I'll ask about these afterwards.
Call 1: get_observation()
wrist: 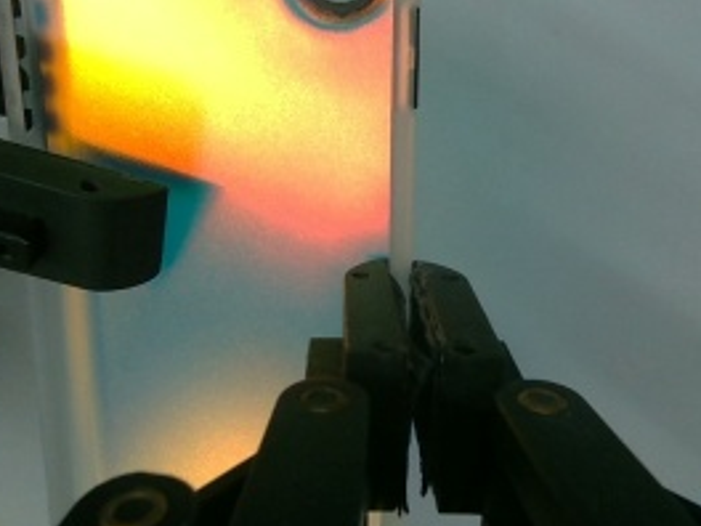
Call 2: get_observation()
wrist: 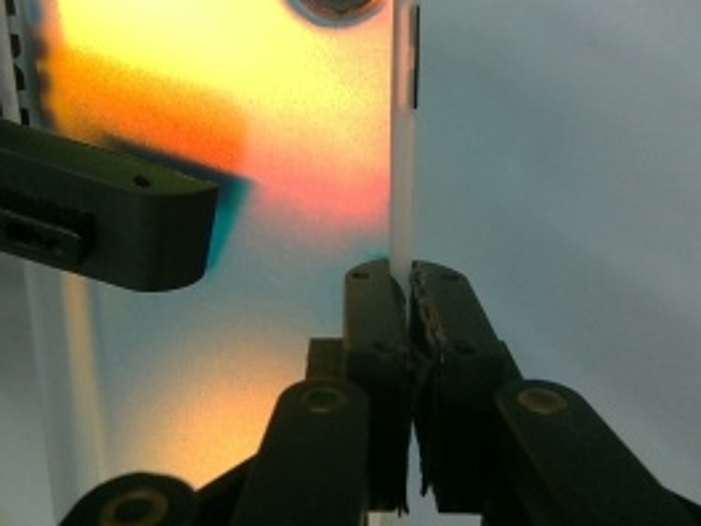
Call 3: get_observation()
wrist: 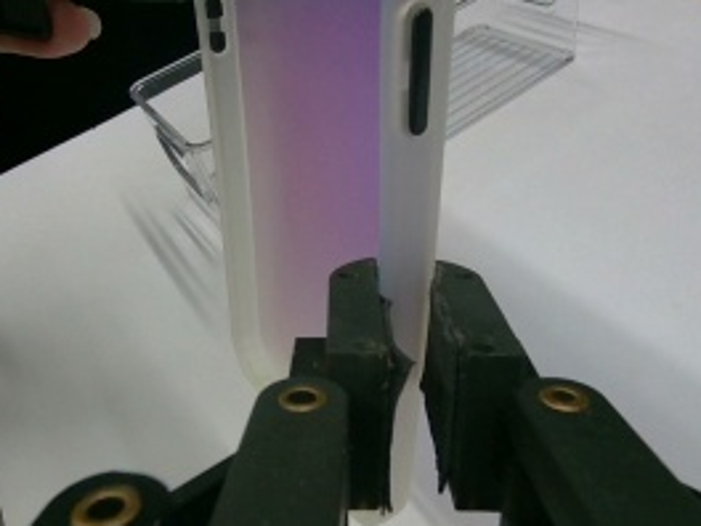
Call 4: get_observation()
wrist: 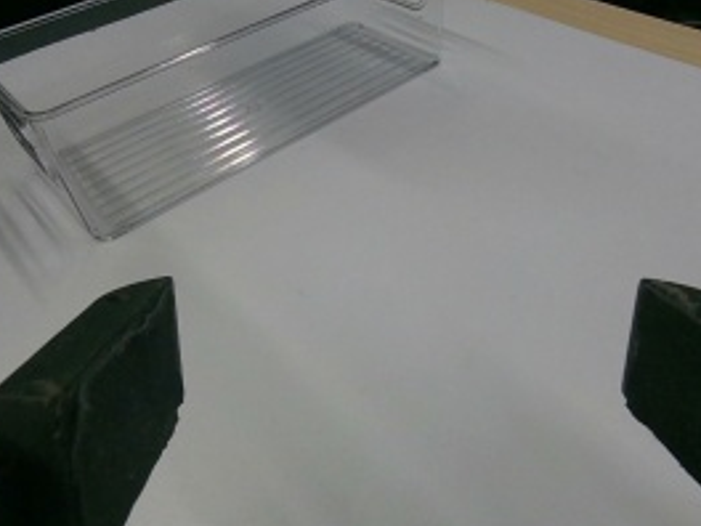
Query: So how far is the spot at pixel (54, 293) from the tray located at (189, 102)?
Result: 16.3 centimetres
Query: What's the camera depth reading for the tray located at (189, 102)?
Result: 37.2 centimetres
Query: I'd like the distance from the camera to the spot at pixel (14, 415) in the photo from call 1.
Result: 22.0 centimetres
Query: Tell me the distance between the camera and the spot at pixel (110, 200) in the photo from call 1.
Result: 9.5 centimetres
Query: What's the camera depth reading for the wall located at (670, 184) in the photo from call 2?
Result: 17.4 centimetres
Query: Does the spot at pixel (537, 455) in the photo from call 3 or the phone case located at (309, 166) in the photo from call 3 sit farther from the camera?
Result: the phone case located at (309, 166) in the photo from call 3
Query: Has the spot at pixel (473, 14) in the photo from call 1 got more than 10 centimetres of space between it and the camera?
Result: yes
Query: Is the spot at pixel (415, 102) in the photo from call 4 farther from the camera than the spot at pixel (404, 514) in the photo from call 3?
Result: yes
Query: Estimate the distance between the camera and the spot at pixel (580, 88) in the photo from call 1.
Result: 18.6 centimetres
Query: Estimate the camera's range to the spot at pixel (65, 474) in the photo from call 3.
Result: 23.6 centimetres
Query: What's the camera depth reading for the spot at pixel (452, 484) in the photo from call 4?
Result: 19.1 centimetres
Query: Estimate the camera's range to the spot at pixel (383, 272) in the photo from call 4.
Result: 26.1 centimetres
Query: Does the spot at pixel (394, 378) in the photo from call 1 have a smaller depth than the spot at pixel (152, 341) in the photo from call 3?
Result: yes
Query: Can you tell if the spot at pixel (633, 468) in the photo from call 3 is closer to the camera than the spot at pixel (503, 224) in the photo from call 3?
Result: yes
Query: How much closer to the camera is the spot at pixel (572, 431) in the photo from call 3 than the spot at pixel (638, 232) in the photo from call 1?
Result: 11.2 centimetres
